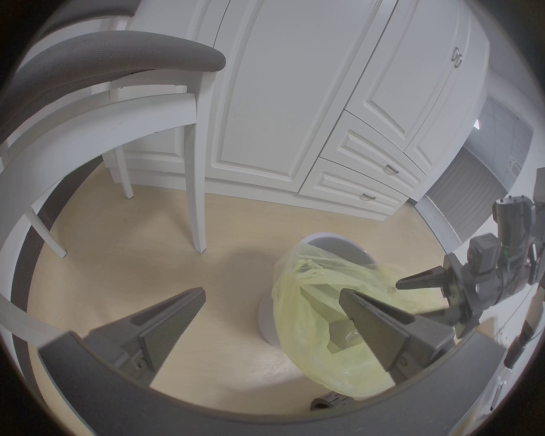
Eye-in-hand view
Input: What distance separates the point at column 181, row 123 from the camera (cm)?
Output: 13.6 centimetres
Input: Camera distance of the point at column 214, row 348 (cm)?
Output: 25.0 centimetres
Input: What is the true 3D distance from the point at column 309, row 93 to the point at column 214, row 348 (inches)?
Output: 27.2 inches
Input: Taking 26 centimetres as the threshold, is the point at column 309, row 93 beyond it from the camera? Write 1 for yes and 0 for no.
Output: 1
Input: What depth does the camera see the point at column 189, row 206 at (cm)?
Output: 27.2 centimetres
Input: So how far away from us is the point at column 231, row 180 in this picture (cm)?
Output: 52.4 centimetres
